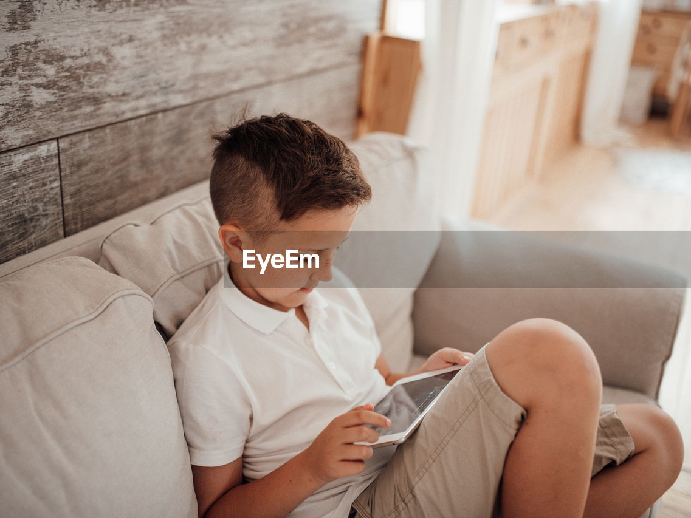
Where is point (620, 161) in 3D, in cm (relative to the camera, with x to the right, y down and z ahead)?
(185, -65, 411)

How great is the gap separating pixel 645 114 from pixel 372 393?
472cm

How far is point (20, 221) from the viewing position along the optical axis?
1118mm

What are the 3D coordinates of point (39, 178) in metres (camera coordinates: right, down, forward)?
(-0.57, -0.15, 1.13)

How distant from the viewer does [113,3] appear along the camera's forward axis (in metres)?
1.17

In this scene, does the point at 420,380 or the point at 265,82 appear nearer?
the point at 420,380

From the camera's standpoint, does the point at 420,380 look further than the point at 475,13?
No

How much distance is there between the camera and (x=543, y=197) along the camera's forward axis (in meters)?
3.51

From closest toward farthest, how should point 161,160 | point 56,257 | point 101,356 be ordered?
point 101,356, point 56,257, point 161,160

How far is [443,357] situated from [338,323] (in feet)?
0.65

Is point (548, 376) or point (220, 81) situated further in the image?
point (220, 81)

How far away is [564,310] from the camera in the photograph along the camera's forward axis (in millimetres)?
1413

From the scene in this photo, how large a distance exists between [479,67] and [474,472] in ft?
5.42

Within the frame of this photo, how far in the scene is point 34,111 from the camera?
3.54ft

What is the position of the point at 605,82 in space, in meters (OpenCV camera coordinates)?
(1.81, -1.23, 4.27)

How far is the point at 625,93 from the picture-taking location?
16.2 feet

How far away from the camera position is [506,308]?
145cm

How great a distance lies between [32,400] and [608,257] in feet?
4.23

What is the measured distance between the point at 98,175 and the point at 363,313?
2.03 feet

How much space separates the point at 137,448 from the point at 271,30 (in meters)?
1.23

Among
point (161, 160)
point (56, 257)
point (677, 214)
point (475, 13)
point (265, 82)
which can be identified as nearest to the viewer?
point (56, 257)

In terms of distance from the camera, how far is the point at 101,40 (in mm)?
1164

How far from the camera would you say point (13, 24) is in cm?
100
